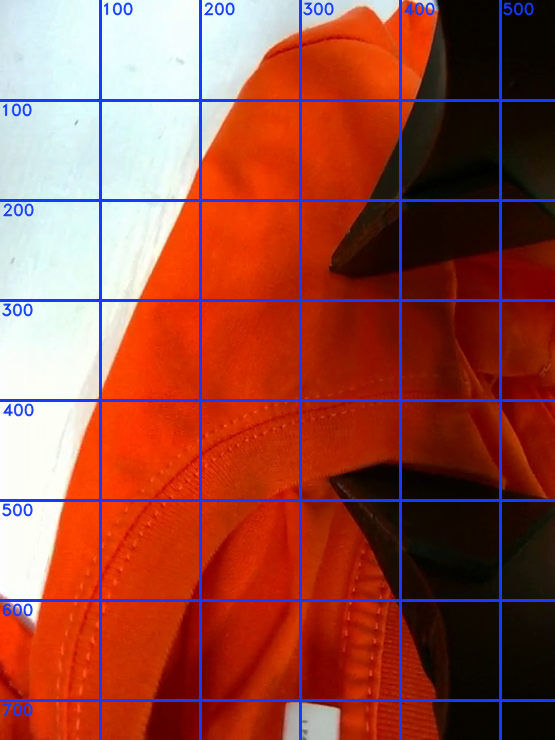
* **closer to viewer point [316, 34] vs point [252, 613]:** point [252, 613]
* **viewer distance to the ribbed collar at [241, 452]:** 0.11m
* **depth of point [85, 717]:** 0.10m
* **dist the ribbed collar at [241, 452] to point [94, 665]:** 0.05m
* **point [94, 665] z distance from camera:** 0.10m
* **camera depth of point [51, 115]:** 0.16m
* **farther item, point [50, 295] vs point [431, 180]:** point [50, 295]
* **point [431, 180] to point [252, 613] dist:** 0.11m
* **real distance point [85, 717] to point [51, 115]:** 0.17m
